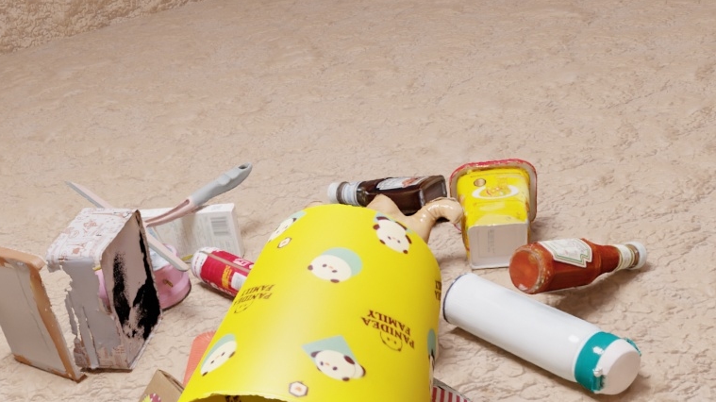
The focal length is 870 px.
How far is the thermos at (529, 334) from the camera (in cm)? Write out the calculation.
Edge pixels: (445, 293), (636, 378)
Actual size across the line of sight ≈ 23.1 cm
Size in the image = √((636 − 445)² + (378 − 293)²) = 209 px
Distance from the camera = focal length × actual size ÷ size in the image = 870 × 23.1 ÷ 209 = 96.2 cm
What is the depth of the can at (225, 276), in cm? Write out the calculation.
Edge pixels: (193, 255), (244, 282)
Actual size across the line of sight ≈ 8.0 cm
Size in the image = √((244 − 193)² + (282 − 255)²) = 58 px
Distance from the camera = focal length × actual size ÷ size in the image = 870 × 8.0 ÷ 58 = 120.0 cm
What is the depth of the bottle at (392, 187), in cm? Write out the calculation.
Edge pixels: (328, 199), (447, 194)
Actual size across the line of sight ≈ 18.1 cm
Size in the image = √((447 − 328)² + (199 − 194)²) = 119 px
Distance from the camera = focal length × actual size ÷ size in the image = 870 × 18.1 ÷ 119 = 132.3 cm
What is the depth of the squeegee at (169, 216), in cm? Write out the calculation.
Edge pixels: (67, 185), (252, 165)
Actual size across the line of sight ≈ 26.6 cm
Size in the image = √((252 − 67)² + (185 − 165)²) = 186 px
Distance from the camera = focal length × actual size ÷ size in the image = 870 × 26.6 ÷ 186 = 124.4 cm
